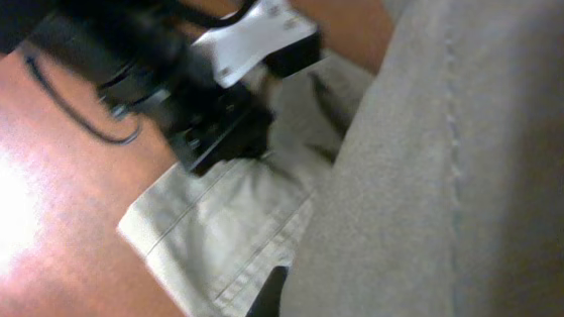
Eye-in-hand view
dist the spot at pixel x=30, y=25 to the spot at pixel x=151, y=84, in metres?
0.060 metres
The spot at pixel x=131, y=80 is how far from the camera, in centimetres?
17.0 centimetres
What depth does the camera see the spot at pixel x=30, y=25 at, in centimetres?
12.2 centimetres
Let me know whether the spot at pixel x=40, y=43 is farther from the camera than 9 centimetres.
yes
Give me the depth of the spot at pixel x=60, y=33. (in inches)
5.4 inches
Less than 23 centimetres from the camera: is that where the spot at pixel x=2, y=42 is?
yes
